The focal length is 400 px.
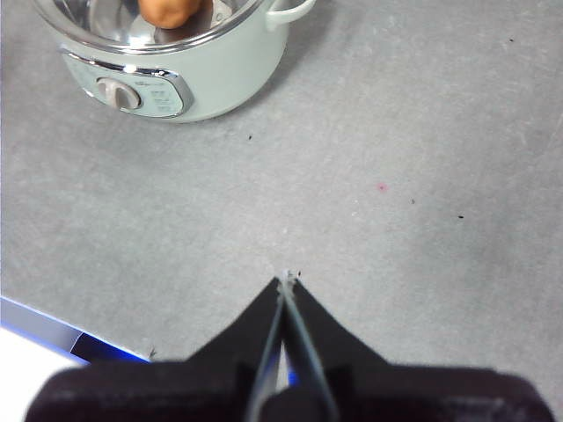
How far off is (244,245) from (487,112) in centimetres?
32.5

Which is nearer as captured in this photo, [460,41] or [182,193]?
[182,193]

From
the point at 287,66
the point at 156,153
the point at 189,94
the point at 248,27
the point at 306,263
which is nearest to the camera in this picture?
the point at 248,27

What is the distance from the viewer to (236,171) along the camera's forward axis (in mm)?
446

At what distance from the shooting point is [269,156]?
0.452 metres

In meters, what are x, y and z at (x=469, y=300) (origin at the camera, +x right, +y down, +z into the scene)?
(0.186, 0.093, 0.411)

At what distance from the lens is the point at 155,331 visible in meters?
0.396

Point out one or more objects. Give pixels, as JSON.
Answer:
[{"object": "potato", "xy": [173, 11]}]

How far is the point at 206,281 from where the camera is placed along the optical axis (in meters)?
0.411

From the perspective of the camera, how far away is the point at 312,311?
0.104 metres

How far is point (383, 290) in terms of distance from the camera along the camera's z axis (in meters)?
0.412

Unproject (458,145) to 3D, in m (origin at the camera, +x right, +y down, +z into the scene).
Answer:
(0.196, -0.074, 0.459)

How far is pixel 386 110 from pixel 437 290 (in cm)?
21.3

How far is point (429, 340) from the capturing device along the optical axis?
399mm

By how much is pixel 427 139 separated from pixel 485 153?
66mm

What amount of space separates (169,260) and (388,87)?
32.3 centimetres

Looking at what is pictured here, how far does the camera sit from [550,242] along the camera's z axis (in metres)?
0.429

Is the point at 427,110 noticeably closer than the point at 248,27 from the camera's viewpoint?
No
